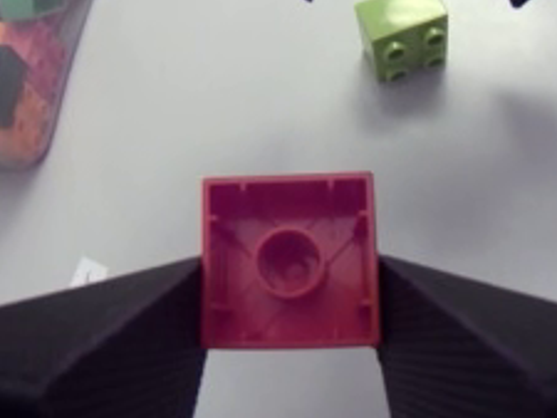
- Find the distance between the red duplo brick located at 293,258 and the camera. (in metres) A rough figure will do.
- 0.11 metres
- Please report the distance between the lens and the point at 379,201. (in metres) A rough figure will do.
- 0.21 metres
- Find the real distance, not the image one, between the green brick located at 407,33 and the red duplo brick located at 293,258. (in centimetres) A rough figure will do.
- 12 centimetres
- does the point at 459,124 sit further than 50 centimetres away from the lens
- no
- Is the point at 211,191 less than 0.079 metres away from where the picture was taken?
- no
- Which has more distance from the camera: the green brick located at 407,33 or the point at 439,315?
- the green brick located at 407,33
